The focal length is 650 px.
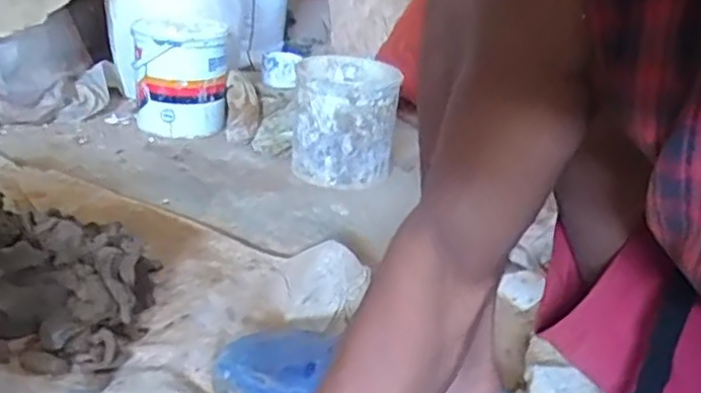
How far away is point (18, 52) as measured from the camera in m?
1.163

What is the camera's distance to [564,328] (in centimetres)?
48.5

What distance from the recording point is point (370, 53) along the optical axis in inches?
64.83

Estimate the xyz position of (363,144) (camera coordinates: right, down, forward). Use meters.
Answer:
(0.020, -0.083, 1.035)

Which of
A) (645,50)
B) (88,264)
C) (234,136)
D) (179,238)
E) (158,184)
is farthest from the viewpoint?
(234,136)

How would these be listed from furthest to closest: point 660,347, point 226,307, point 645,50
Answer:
point 226,307
point 660,347
point 645,50

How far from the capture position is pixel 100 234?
0.681 meters

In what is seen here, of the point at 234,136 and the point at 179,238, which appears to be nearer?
the point at 179,238

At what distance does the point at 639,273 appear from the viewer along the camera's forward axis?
1.486 ft

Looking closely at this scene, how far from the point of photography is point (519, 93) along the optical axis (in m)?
0.342

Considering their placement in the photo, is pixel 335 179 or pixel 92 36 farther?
pixel 92 36

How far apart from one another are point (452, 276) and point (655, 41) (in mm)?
212

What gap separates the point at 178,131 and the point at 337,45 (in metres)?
0.598

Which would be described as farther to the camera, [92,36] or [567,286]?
[92,36]

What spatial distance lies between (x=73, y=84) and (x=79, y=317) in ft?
2.662

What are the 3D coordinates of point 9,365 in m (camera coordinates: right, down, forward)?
(-0.319, 0.158, 0.612)

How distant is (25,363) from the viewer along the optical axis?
610 mm

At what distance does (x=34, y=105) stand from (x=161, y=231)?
1.636ft

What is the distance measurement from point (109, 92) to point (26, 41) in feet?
0.686

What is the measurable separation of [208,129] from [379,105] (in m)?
0.373

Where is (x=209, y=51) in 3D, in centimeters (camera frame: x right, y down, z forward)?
(-25.2, -25.9, 116.5)

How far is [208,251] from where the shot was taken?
84.6cm

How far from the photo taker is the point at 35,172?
97.9cm
